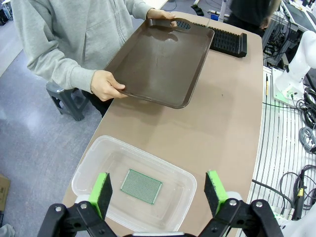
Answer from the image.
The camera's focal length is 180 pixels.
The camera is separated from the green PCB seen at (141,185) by 55 centimeters.
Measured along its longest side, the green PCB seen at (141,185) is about 12 centimeters.
